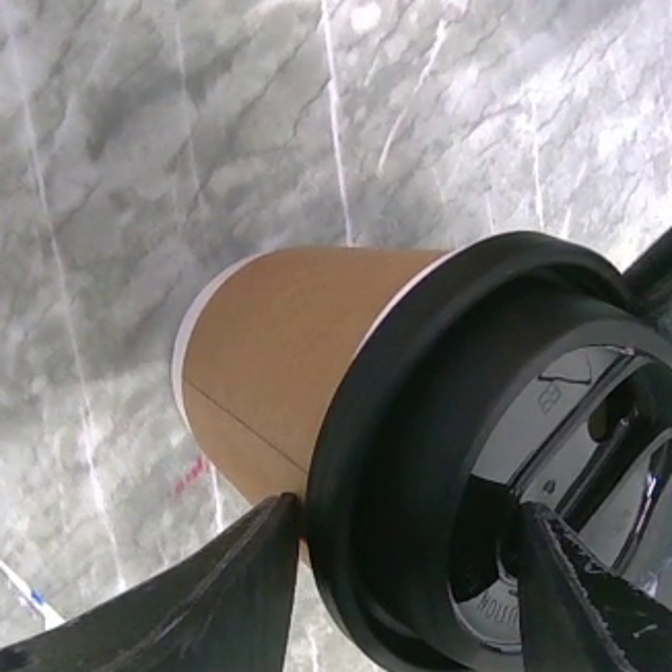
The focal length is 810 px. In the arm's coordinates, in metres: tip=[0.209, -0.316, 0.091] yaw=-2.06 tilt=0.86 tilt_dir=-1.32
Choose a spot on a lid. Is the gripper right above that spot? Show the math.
Lid: pixel (491, 440)
Spot straight below the gripper: (404, 517)
Error right in the image ≈ 0.003 m
Error up in the image ≈ 0.021 m
Image right, in the arm's axes = (cos(yaw), sin(yaw)) = (cos(-2.06), sin(-2.06)) = (-0.470, -0.883)
Image up, in the arm's axes = (-sin(yaw), cos(yaw)) = (0.883, -0.470)
Move = error right · image right + error up · image up = 0.003 · (-0.470, -0.883) + 0.021 · (0.883, -0.470) = (0.017, -0.013) m
Goal = tip + move = (0.209, -0.316) + (0.017, -0.013) = (0.226, -0.329) m
Distance to move = √(0.017² + (-0.013)²) = 0.021 m
Lined up (within 0.02 m)? 0.021 ≥ 0.02, so no
